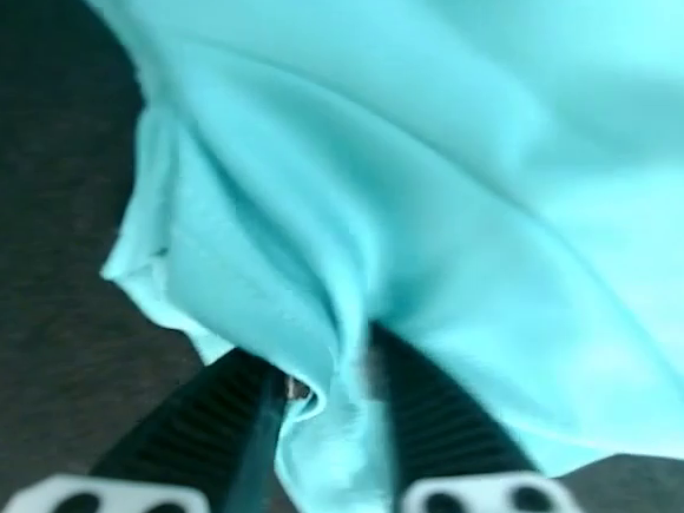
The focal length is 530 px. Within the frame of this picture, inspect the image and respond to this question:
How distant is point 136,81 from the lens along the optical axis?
0.325ft

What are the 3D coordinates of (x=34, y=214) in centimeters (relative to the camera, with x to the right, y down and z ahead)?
(-6.4, -0.9, 11.0)

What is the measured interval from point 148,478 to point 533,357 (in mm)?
87

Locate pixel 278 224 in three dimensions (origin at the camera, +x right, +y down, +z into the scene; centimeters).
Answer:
(-1.3, -0.7, 10.9)

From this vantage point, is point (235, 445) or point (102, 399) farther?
point (102, 399)

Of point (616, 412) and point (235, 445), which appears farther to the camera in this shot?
point (616, 412)

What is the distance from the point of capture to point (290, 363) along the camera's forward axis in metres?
0.11

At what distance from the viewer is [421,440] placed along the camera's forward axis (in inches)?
3.54

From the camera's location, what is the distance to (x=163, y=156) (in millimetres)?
103

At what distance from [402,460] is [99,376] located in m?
0.08

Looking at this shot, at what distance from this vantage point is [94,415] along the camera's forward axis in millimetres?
134

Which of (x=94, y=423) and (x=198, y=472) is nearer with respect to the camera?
(x=198, y=472)

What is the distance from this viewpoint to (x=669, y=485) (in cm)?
14.6

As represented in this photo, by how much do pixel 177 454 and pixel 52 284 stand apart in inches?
2.21

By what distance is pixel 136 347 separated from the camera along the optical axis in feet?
0.41

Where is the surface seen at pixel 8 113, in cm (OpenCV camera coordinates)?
(-6.4, -2.8, 10.1)

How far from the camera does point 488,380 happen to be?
0.419 feet

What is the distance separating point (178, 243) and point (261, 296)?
0.066 feet

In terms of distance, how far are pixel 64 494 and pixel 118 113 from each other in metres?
0.07

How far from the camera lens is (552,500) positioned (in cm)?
7.8
